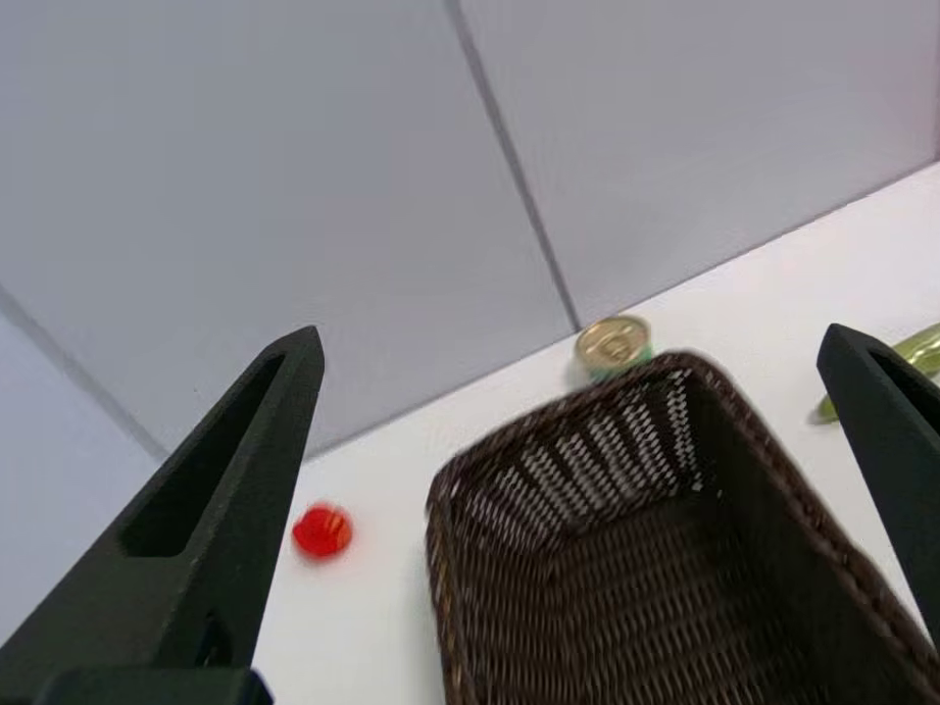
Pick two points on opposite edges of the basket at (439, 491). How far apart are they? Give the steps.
Actual span ≈ 22.0 cm
Edges: (425, 545), (843, 531)
Apparent span = sqrt((843 - 425)^2 + (545 - 531)^2) = 418 px
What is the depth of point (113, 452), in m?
0.562
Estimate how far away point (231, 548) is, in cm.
7.8
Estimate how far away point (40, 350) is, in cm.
52.6
